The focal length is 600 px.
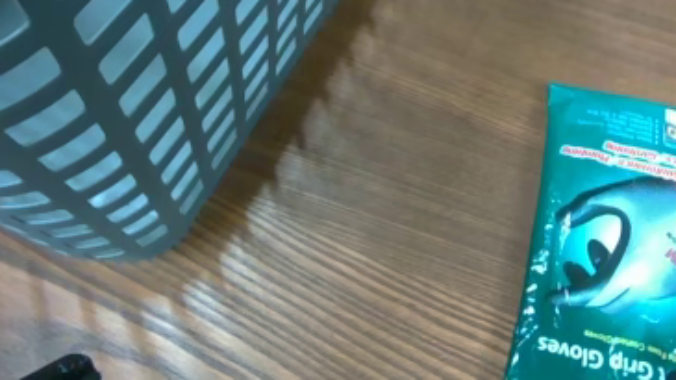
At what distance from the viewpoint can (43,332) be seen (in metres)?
0.362

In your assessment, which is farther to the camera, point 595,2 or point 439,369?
point 595,2

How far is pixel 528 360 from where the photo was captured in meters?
0.331

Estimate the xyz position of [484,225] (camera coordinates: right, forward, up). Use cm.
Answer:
(9.5, 38.1, -2.3)

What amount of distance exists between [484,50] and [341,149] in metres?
0.135

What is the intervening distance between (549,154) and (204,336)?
0.798 ft

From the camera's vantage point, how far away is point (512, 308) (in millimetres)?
358

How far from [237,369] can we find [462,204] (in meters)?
0.169

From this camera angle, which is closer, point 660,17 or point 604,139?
point 604,139

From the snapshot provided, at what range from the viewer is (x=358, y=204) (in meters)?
0.389

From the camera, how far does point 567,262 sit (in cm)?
35.3

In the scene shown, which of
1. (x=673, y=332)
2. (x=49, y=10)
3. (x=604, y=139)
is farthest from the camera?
(x=604, y=139)

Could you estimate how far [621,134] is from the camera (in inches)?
14.98

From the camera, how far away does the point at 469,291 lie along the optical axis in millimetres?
364

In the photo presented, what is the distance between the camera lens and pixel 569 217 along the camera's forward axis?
36.3 cm

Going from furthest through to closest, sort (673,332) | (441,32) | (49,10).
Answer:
(441,32), (673,332), (49,10)

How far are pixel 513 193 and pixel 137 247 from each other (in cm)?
23.1

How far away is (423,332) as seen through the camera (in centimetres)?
35.5

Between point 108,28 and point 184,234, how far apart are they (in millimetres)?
182

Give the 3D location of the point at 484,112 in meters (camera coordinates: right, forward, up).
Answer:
(0.104, 0.416, 0.055)

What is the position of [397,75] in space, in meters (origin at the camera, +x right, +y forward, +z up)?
(0.044, 0.431, 0.083)

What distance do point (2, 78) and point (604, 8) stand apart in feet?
1.413

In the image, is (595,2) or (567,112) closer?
(567,112)
